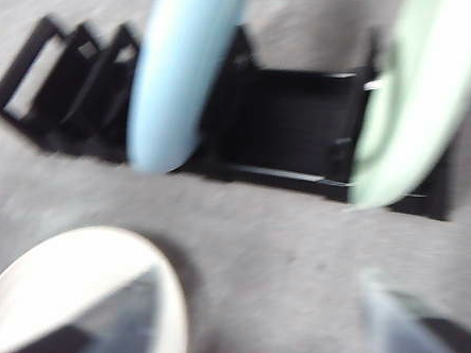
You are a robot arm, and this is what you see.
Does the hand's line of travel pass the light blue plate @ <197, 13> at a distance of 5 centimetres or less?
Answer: no
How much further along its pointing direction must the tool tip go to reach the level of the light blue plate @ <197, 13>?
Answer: 17.1 centimetres
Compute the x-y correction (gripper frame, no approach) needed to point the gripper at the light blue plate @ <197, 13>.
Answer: left: 3.6 centimetres, then up: 6.6 centimetres
